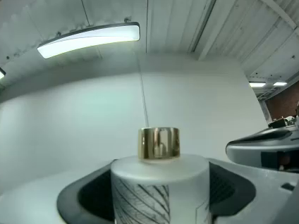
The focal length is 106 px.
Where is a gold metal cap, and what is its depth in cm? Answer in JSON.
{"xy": [159, 143], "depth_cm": 9.0}
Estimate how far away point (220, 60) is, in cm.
181.9
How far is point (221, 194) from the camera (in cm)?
6.6
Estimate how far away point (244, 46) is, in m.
1.61
